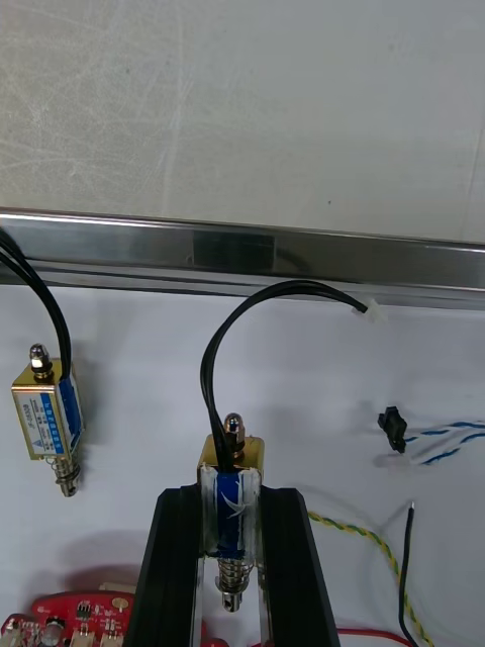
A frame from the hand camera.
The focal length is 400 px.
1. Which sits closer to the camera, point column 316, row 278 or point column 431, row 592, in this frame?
point column 316, row 278
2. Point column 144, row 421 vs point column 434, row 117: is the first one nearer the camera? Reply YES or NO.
NO
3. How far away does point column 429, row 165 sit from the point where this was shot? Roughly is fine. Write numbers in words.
twelve centimetres
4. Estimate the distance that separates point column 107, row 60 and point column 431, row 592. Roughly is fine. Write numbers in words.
twenty-three centimetres
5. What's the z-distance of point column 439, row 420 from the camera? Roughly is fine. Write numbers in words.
fourteen centimetres
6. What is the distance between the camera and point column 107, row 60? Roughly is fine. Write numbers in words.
twelve centimetres
